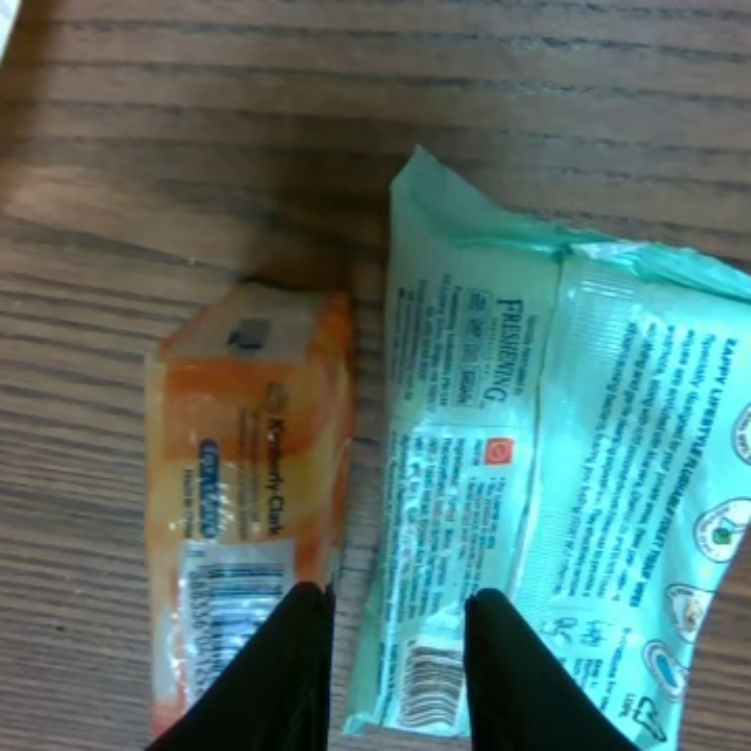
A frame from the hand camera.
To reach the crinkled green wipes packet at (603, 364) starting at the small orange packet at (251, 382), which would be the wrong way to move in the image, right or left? left
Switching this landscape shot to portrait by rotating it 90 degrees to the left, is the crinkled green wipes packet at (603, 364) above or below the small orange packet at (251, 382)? above
